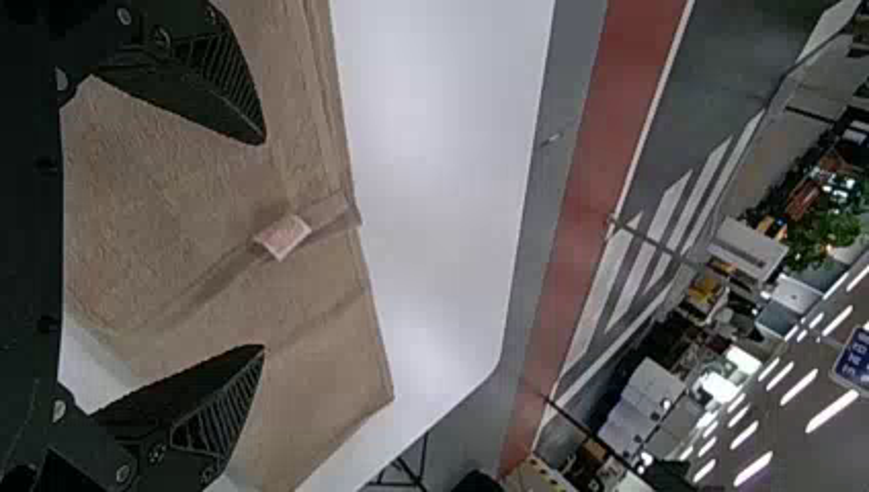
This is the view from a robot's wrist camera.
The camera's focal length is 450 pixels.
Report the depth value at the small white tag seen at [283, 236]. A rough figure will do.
Looks like 29 centimeters.

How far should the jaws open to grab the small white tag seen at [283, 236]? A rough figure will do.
Around 3 centimeters across.

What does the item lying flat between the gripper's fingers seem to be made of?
Soft fabric, like towelling

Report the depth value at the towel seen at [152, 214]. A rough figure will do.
I'd say 24 centimeters.

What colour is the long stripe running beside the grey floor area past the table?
The stripe is red.

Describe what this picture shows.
A black two-fingered gripper is held over a brown cloth with a small pale tag on a white table, with a large, brightly lit indoor space in the background.

